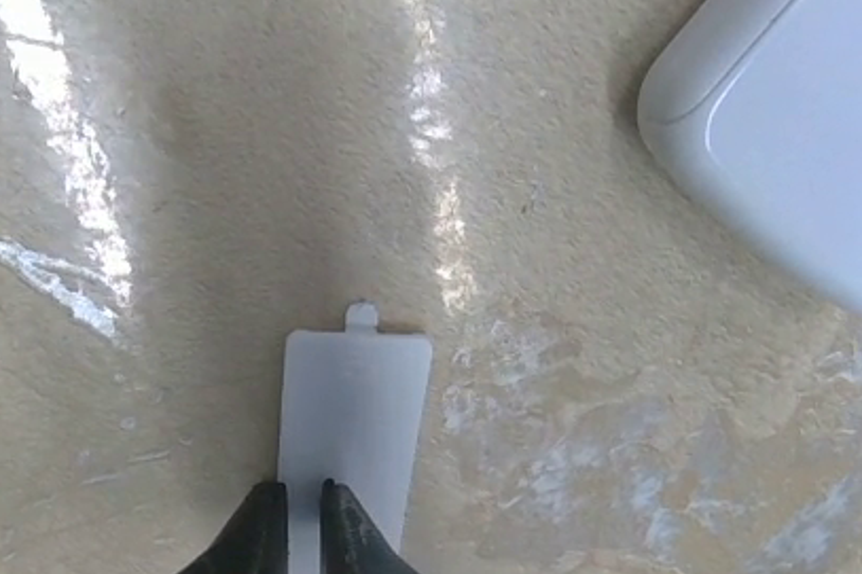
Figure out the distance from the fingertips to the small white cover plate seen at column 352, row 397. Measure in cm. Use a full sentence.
The small white cover plate seen at column 352, row 397 sits 2.2 cm from the gripper's fingertips.
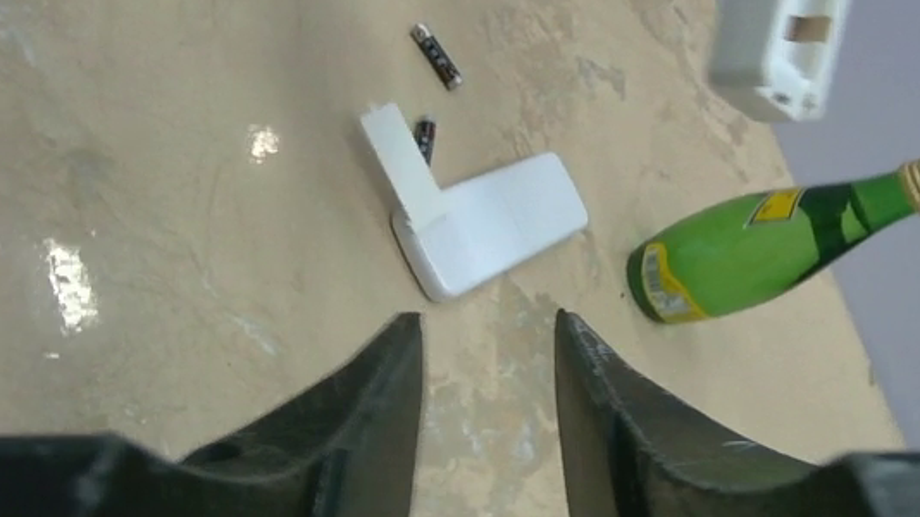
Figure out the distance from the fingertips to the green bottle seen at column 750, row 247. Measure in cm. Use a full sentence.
The green bottle seen at column 750, row 247 sits 28.0 cm from the gripper's fingertips.
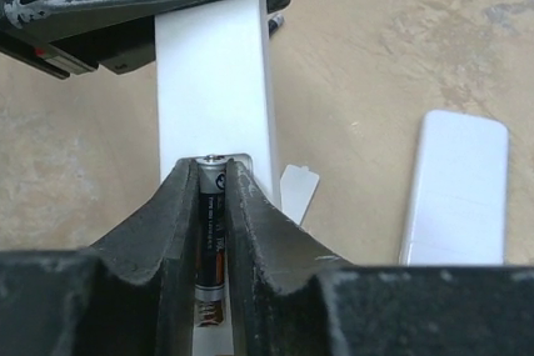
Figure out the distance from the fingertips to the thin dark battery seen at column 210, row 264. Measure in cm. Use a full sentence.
The thin dark battery seen at column 210, row 264 sits 2.7 cm from the gripper's fingertips.
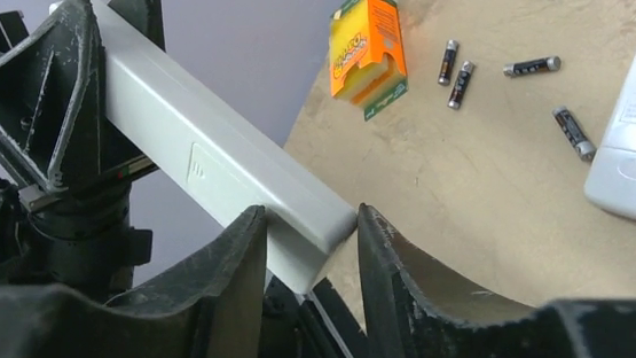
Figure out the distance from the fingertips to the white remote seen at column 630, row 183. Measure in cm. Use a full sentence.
The white remote seen at column 630, row 183 sits 20.2 cm from the gripper's fingertips.
